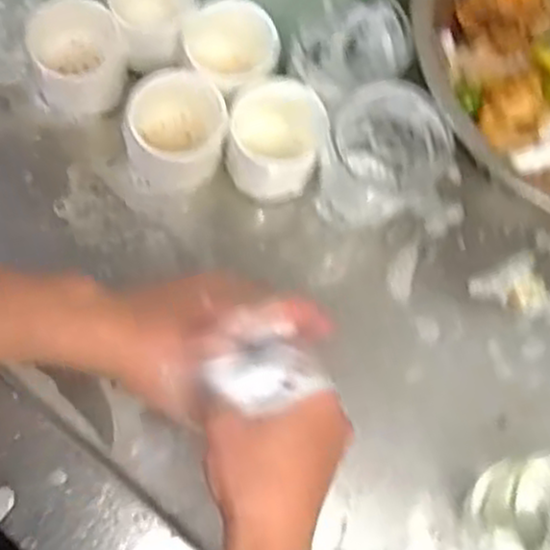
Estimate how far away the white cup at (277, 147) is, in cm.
55.0
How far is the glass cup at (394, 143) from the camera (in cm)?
53.4
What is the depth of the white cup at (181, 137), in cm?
55.0
